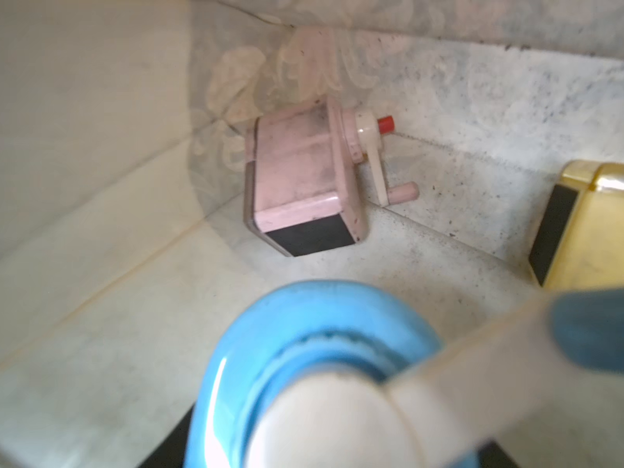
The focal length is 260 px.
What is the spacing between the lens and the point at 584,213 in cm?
10.4

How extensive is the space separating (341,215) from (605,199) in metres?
0.108

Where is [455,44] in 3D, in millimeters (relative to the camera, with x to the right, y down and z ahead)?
(77, -95, 135)

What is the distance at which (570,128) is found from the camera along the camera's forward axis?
0.406ft

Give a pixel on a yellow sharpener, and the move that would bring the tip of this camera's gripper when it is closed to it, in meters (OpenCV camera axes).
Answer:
(623, 227), offset (0.118, -0.049, 0.001)

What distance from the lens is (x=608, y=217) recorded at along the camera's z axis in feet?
0.327

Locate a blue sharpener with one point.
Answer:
(319, 345)

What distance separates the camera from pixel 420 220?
7.04 inches

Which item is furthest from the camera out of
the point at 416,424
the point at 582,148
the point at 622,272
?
the point at 582,148

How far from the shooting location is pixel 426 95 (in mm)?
153

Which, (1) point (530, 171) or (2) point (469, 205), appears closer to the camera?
(1) point (530, 171)

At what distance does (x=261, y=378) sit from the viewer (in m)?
0.058

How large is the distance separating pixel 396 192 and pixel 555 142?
8.5 centimetres

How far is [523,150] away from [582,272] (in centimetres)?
6.6

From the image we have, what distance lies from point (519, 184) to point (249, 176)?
0.505 feet

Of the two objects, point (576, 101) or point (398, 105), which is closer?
point (576, 101)

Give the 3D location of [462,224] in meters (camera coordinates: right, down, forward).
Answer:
(0.099, -0.006, 0.169)

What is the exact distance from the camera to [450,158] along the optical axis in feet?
0.527

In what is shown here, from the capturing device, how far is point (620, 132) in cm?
11.4
